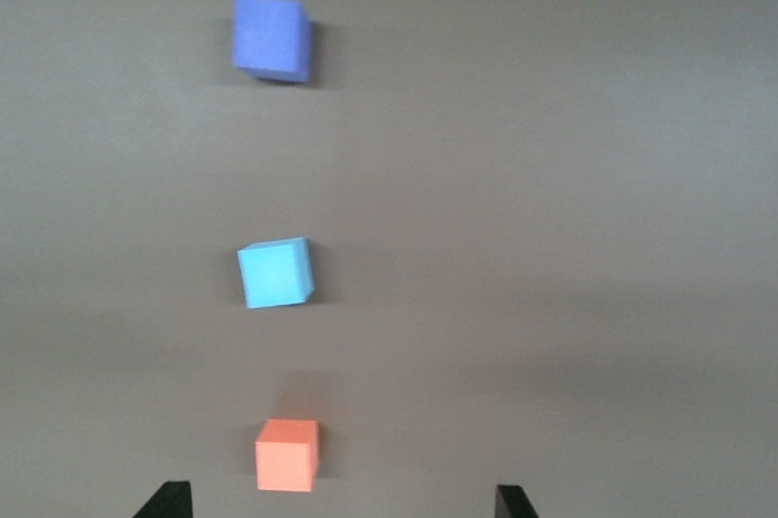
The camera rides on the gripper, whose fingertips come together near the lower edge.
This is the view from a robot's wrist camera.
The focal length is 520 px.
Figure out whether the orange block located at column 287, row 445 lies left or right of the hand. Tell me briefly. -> left
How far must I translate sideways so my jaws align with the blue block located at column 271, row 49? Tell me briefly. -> Looks like 89 mm left.
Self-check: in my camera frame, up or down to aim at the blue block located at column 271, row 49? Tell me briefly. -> In the picture, up.
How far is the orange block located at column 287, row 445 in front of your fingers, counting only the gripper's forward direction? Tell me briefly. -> Around 405 mm forward.
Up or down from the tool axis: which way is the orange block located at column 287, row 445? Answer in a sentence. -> It's down in the gripper's frame.
